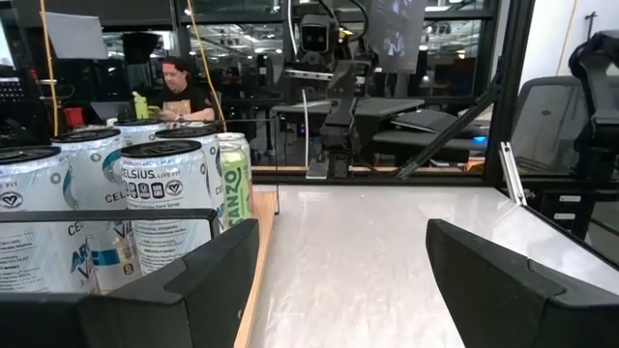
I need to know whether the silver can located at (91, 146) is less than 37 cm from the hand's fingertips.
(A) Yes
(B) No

A

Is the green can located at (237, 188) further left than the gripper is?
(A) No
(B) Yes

B

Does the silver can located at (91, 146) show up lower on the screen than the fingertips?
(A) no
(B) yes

A

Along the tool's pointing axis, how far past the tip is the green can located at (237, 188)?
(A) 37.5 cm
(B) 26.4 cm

B

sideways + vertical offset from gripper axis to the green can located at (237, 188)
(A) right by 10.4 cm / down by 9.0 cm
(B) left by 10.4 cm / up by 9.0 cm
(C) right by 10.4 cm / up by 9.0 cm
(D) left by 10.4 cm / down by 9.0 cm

D

